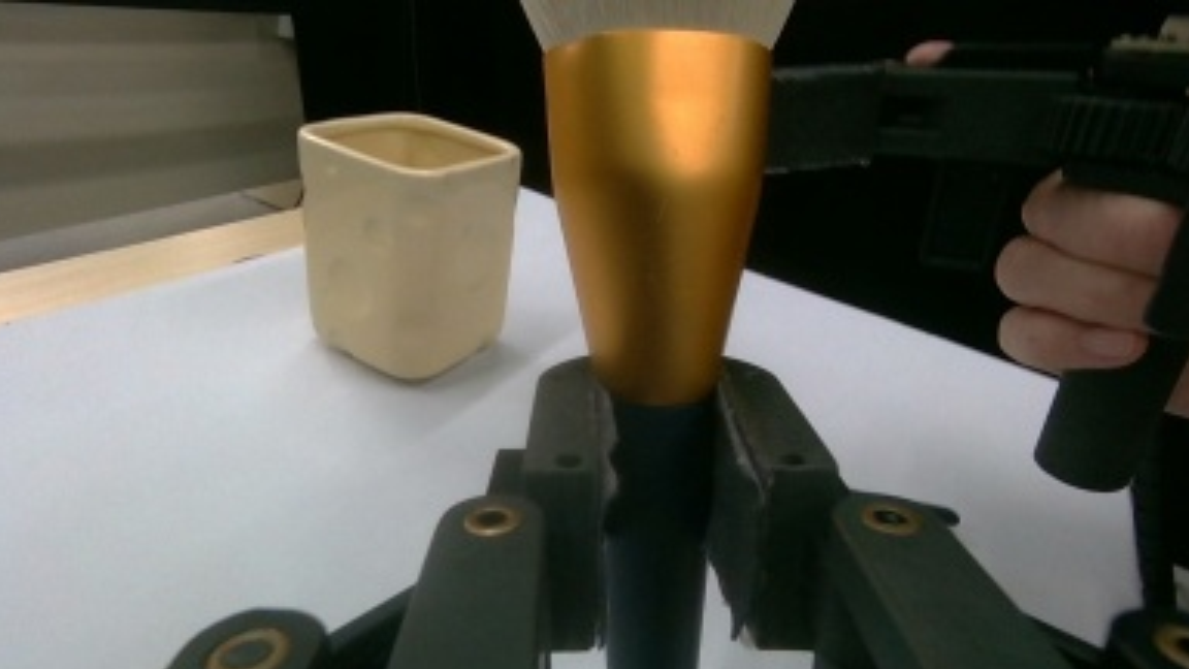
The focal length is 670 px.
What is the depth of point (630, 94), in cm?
6.9
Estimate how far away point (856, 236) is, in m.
0.784
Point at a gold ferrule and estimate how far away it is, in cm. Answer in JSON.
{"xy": [657, 94], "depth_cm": 6.9}
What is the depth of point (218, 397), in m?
0.303
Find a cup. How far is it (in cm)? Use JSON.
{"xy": [413, 178], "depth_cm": 27.4}
